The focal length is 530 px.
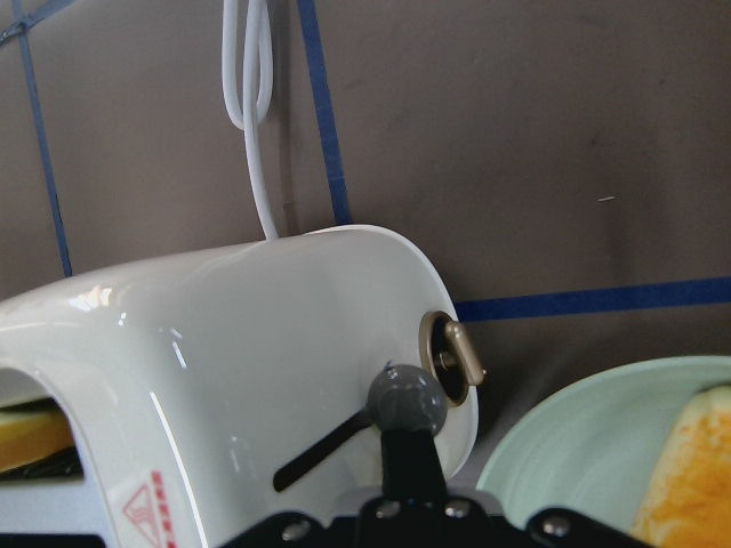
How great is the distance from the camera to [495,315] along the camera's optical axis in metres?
0.25

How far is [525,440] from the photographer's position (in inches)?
8.96

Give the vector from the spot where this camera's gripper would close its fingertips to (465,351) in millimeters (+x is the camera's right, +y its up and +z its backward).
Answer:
(27, 27, -50)

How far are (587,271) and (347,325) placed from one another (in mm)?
115

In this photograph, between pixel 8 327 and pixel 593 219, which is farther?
pixel 593 219

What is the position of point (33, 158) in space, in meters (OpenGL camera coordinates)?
(-0.252, 0.088, -0.399)

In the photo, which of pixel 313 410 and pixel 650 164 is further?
pixel 650 164

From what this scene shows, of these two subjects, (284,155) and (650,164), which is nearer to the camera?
(650,164)

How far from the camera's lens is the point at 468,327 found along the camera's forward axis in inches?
9.98

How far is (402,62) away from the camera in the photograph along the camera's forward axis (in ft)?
0.83

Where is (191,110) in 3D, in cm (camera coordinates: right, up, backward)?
(-10.6, 9.8, -31.8)

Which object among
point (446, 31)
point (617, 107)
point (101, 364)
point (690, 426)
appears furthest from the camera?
point (446, 31)

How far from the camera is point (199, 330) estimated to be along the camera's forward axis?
0.13m

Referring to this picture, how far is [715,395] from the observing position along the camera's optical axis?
193mm

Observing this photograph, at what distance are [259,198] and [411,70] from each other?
10.0cm

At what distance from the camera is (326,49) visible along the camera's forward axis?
0.27m

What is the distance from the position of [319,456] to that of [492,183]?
0.15 meters

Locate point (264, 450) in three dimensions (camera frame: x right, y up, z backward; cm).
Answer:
(-2.5, -4.3, -12.9)

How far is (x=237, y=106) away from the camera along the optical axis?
273 mm

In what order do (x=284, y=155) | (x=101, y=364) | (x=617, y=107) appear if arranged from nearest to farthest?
(x=101, y=364) < (x=617, y=107) < (x=284, y=155)

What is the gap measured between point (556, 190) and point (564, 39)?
6.1 centimetres

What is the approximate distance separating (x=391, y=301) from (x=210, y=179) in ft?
0.56

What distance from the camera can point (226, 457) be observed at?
0.12 metres

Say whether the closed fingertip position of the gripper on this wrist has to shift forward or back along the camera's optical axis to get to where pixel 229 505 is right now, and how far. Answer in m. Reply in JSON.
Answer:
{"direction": "back", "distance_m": 0.040}

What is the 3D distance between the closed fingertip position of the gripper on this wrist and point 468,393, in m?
0.07

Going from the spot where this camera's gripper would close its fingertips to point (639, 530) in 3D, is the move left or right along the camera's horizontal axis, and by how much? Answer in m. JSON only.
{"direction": "right", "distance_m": 0.090}
